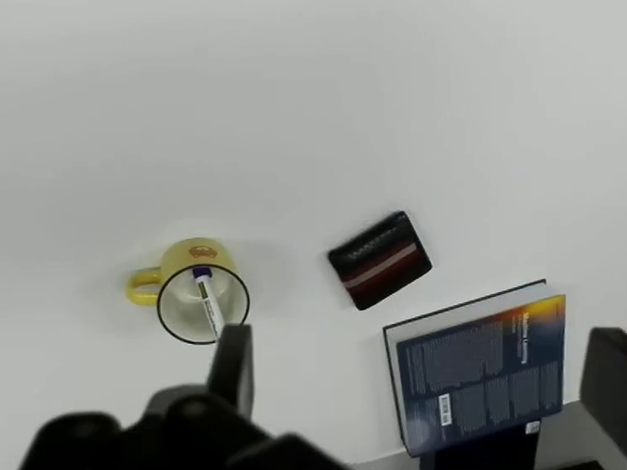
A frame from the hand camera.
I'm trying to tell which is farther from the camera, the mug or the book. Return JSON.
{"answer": "book"}

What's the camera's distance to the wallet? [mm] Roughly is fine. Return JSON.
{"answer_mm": 742}

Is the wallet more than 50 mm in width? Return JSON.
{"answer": true}

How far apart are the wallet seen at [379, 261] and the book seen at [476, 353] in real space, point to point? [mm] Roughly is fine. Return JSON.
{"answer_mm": 201}

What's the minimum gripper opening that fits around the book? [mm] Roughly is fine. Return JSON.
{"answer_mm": 247}

